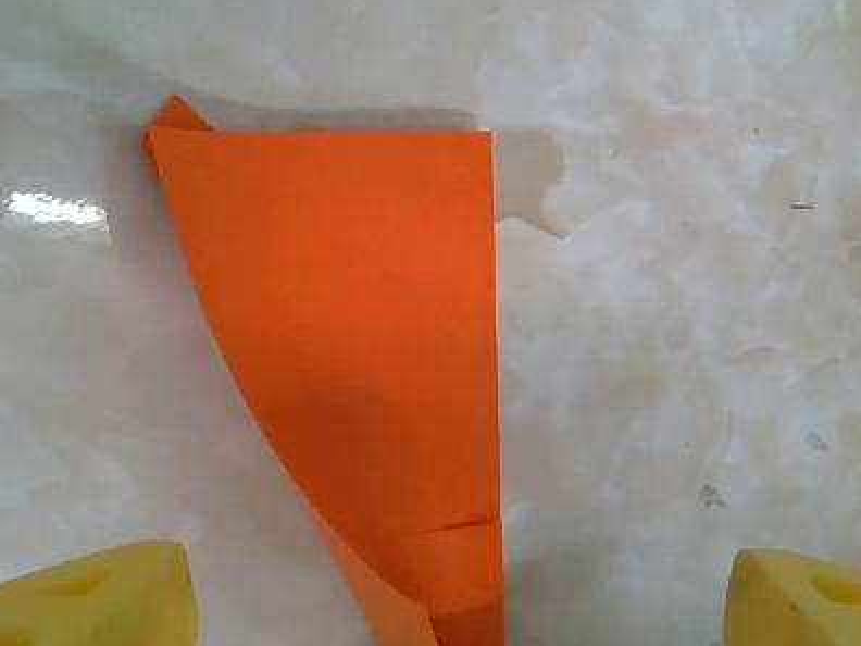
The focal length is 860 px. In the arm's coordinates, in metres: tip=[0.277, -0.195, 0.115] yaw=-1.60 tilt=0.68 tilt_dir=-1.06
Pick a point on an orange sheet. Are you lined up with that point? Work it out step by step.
Orange sheet: pixel (335, 244)
Spot straight below the gripper: (180, 385)
Gap right in the picture ≈ 0.032 m
Gap up in the picture ≈ 0.028 m
Picture right, in the arm's axes = (cos(yaw), sin(yaw)) = (cos(-1.60), sin(-1.60)) = (-0.029, -1.000)
Picture up, in the arm's axes = (-sin(yaw), cos(yaw)) = (1.000, -0.029)
Move = gap right × picture right + gap up × picture up = 0.032 × (-0.029, -1.000) + 0.028 × (1.000, -0.029) = (0.027, -0.033) m
Goal = tip + move = (0.277, -0.195) + (0.027, -0.033) = (0.304, -0.228) m
Length of the move = √(0.027² + (-0.033)²) = 0.043 m
Lined up (within 0.02 m)? 0.043 ≥ 0.02, so no
